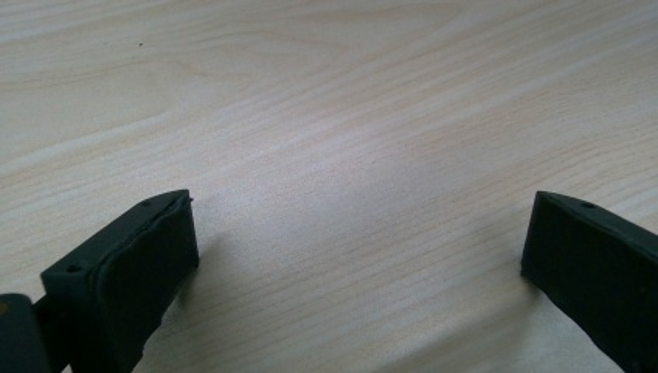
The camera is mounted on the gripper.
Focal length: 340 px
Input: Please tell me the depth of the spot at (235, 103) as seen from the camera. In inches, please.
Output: Looks like 4.8in.
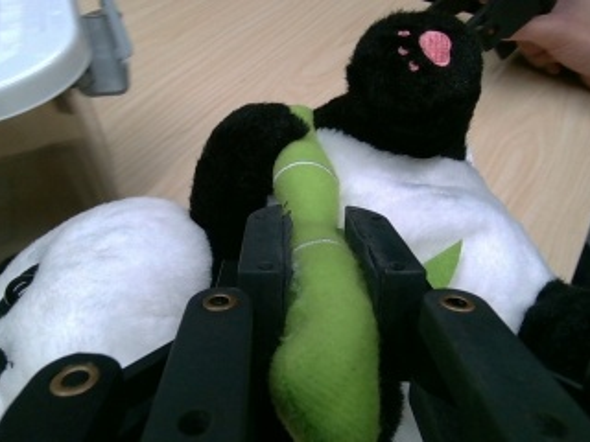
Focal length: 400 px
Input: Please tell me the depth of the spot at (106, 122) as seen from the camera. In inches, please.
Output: Looks like 13.3in.
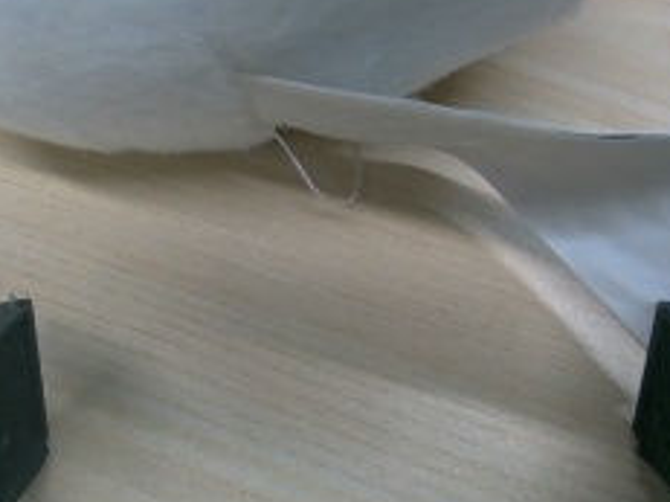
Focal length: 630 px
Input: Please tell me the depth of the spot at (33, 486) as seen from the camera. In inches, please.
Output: Looks like 3.5in.
